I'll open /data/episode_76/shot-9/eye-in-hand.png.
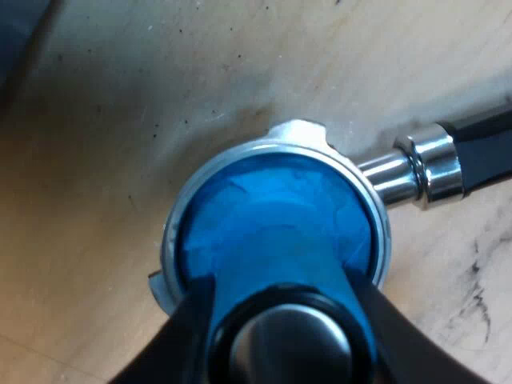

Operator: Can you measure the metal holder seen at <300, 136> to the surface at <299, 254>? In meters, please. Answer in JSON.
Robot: {"result_m": 0.050}
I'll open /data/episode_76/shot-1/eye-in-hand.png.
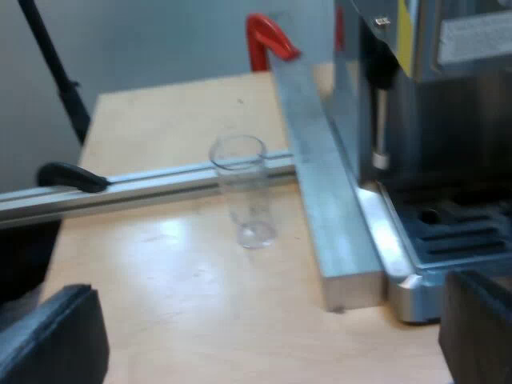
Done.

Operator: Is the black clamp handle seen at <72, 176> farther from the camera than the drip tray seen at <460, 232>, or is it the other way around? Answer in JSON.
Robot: {"result": "black clamp handle"}
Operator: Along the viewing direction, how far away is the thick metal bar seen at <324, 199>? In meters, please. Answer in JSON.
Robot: {"result_m": 0.482}
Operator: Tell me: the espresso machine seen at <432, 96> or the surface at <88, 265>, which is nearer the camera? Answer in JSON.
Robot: {"result": "espresso machine seen at <432, 96>"}
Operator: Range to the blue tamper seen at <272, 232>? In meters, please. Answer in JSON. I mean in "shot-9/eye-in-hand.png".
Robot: {"result_m": 0.100}
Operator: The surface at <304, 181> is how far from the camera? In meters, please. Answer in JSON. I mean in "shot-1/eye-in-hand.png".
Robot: {"result_m": 0.506}
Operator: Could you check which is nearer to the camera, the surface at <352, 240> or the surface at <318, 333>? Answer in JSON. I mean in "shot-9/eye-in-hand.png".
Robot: {"result": "surface at <318, 333>"}
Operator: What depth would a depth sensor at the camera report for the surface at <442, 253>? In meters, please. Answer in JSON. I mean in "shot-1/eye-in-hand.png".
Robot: {"result_m": 0.410}
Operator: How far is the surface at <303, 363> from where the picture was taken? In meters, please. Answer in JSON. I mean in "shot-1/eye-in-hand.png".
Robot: {"result_m": 0.415}
